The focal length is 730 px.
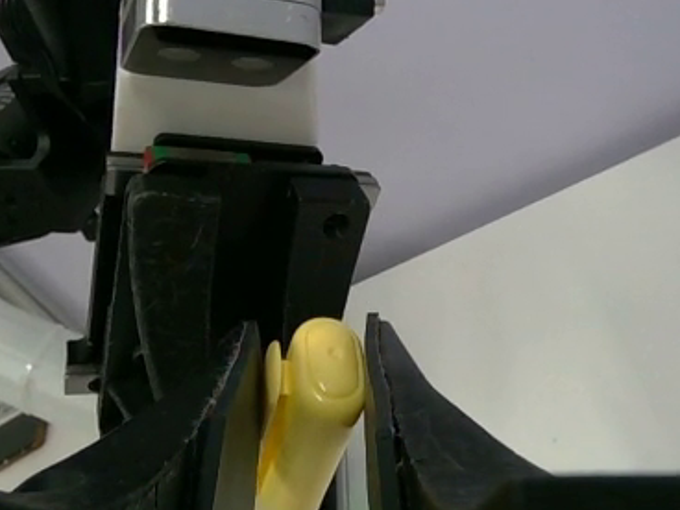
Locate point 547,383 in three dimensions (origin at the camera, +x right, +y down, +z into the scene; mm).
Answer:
(146, 90, 514)

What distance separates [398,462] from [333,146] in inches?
24.11

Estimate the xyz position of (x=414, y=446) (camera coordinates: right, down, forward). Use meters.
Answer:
(0.009, 0.022, 0.085)

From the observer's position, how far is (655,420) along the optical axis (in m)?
0.454

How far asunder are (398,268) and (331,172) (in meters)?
0.495

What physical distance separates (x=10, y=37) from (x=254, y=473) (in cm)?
19.4

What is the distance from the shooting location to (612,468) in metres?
0.446

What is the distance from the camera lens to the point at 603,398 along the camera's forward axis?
0.484 metres

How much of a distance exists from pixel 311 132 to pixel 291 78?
1.9 centimetres

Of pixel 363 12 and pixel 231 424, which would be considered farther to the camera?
pixel 363 12

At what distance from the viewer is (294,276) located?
0.202m

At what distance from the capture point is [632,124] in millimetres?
663

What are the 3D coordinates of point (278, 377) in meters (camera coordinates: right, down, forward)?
(-0.012, 0.023, 0.140)

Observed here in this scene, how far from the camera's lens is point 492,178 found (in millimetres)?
701

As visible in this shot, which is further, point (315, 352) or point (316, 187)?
point (316, 187)

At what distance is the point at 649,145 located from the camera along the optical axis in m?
0.673

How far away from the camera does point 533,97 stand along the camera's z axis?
0.649 meters

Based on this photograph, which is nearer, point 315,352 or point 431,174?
point 315,352

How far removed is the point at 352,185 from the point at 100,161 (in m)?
0.134

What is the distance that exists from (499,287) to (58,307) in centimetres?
47.1

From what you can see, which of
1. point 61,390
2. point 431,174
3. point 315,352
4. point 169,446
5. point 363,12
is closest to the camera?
point 169,446

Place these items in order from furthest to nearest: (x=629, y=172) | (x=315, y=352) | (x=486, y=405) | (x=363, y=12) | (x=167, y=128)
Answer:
(x=629, y=172) > (x=486, y=405) > (x=167, y=128) > (x=363, y=12) > (x=315, y=352)

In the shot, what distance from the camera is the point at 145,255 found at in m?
0.186
